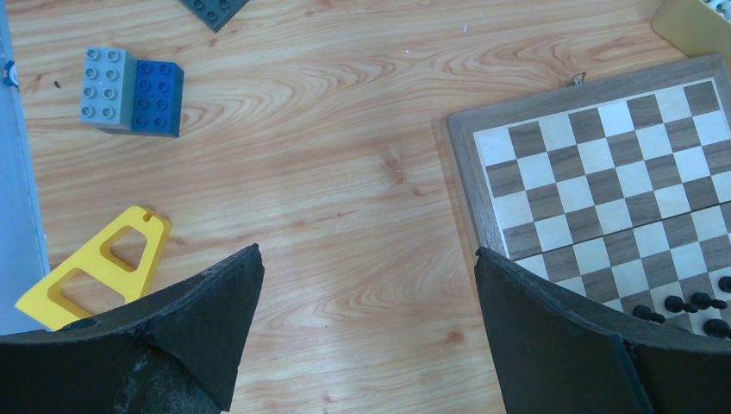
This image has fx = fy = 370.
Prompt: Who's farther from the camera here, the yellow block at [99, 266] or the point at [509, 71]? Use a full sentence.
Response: Comparing how far the yellow block at [99, 266] and the point at [509, 71] are from the camera, the farther is the point at [509, 71].

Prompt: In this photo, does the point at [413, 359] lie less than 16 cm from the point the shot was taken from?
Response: No

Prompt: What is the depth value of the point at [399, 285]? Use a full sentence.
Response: In this image, the depth of the point at [399, 285] is roughly 35.0 cm.

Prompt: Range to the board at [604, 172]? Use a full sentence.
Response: The board at [604, 172] has a depth from the camera of 34.7 cm.

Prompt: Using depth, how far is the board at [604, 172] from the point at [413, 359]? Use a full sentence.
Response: Measured in 3D, the distance from the board at [604, 172] to the point at [413, 359] is 25.1 cm.

